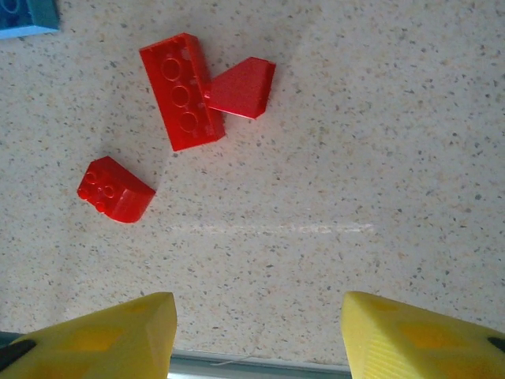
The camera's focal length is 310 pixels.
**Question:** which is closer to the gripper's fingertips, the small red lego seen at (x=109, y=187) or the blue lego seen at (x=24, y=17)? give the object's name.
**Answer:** small red lego

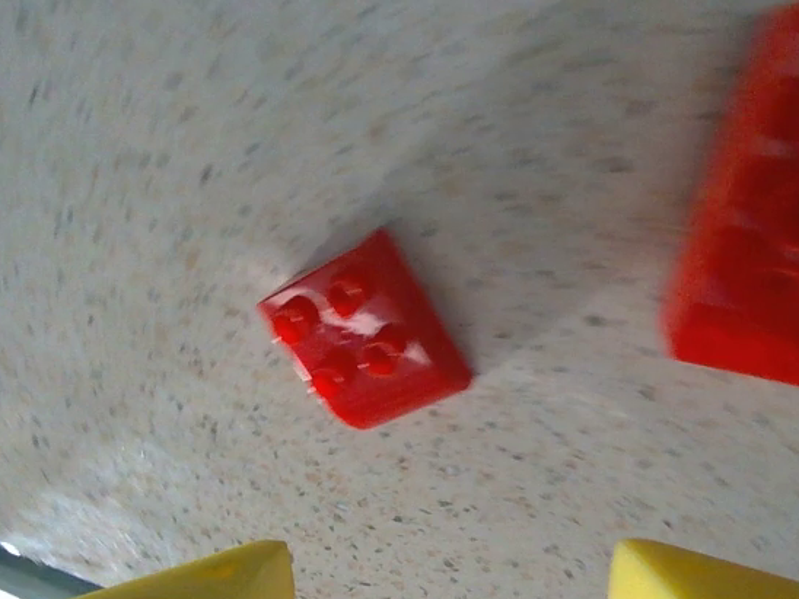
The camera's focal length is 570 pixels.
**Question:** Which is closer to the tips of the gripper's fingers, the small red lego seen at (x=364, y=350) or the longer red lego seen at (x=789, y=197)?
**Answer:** small red lego

